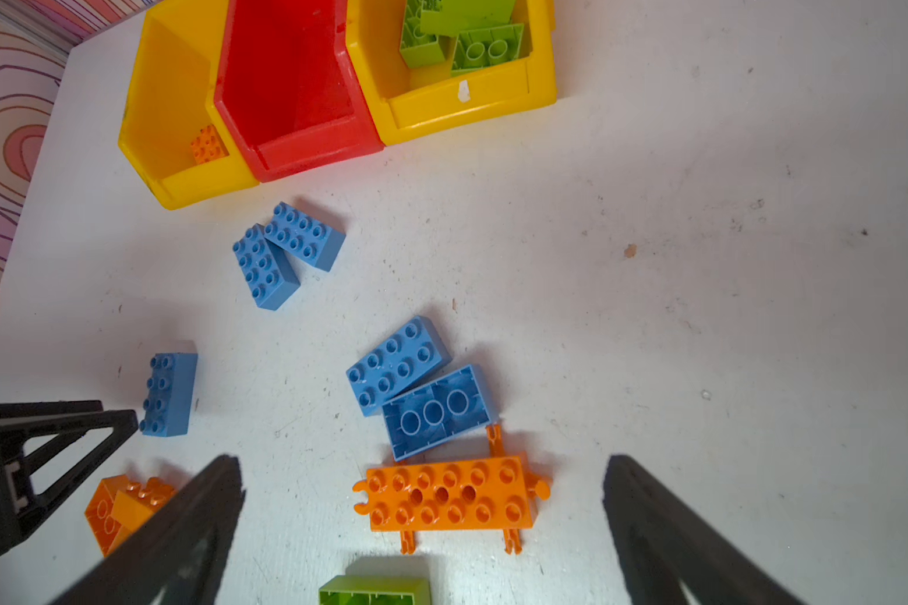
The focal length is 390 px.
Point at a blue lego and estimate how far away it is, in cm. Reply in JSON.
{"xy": [449, 407], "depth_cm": 22.7}
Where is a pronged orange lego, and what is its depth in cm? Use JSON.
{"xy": [476, 494], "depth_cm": 21.3}
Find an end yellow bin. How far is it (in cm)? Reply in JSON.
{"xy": [169, 103], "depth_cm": 39.0}
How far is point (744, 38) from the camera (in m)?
0.237
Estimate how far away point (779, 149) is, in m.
0.215
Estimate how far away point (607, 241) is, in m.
0.238
